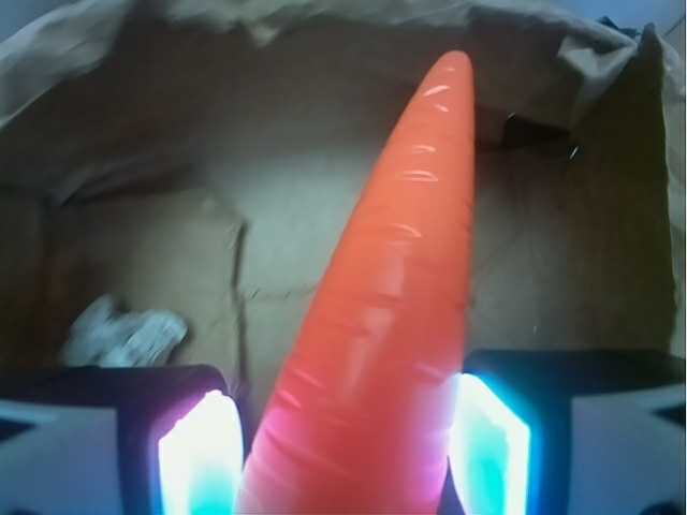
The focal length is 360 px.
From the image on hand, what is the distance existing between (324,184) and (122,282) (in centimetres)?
13.5

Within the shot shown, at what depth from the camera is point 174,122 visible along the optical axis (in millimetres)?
173

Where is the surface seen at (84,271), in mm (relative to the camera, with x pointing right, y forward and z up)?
(-148, 209, -6)

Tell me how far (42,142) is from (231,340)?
0.439 feet

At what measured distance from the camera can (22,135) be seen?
0.436ft

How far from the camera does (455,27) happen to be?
9.5cm

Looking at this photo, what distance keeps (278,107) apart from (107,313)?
14.2 cm

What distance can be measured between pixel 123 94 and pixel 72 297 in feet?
0.435

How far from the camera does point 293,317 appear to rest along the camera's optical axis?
206 millimetres

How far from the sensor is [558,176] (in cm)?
18.8

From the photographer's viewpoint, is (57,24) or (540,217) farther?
(540,217)

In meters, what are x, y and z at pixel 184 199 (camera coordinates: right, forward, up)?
(-0.086, 0.212, 0.038)

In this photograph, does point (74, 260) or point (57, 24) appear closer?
point (57, 24)

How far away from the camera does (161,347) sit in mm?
190

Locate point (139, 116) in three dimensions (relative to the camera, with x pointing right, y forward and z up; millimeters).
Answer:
(-87, 159, 68)

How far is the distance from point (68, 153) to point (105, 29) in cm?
9.2

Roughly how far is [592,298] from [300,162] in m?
0.177

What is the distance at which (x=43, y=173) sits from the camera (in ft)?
0.542

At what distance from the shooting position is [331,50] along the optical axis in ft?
0.476

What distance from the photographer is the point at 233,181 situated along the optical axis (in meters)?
0.212
